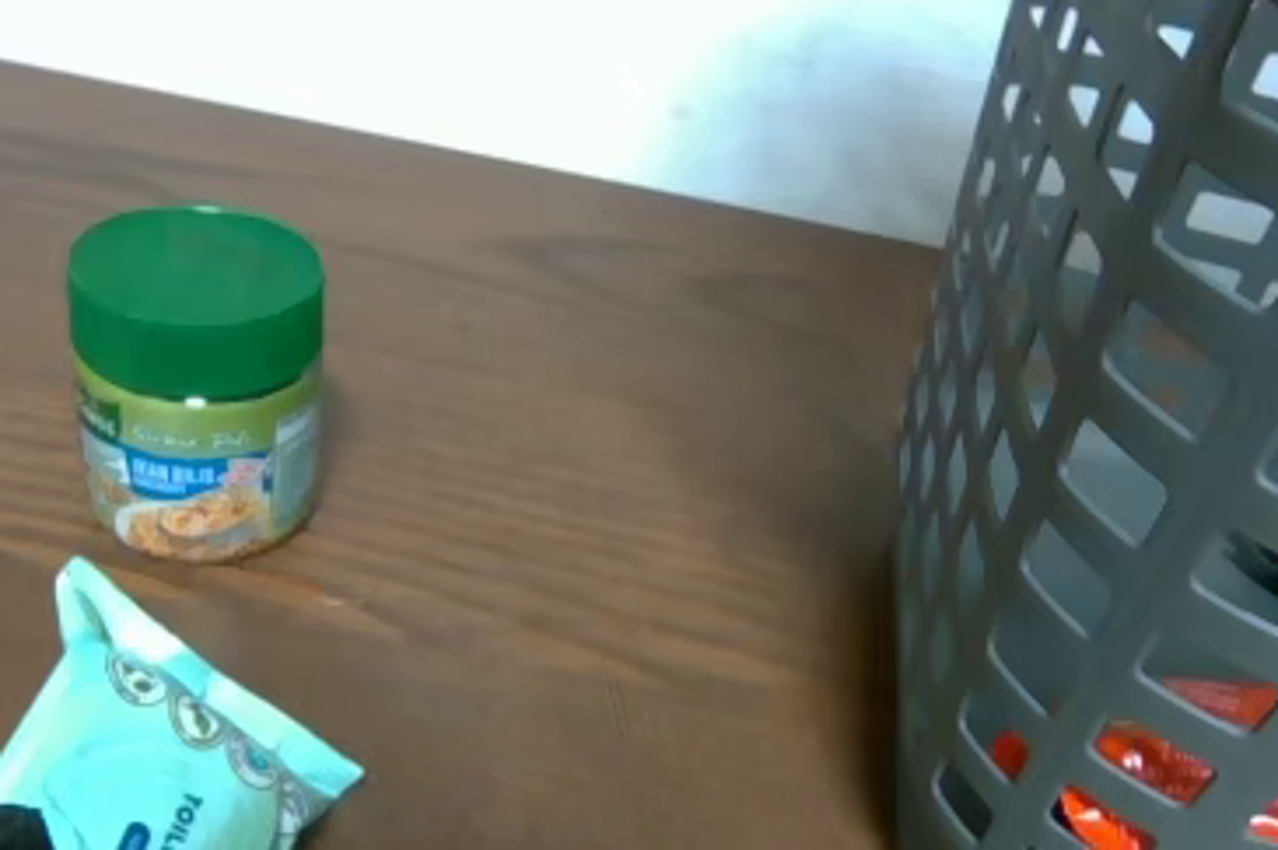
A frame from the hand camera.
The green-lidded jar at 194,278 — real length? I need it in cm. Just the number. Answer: 10.0
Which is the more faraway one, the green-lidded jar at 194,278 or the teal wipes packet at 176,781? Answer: green-lidded jar
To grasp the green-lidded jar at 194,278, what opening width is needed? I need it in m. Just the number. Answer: 0.061
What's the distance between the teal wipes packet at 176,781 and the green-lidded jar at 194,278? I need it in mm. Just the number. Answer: 136
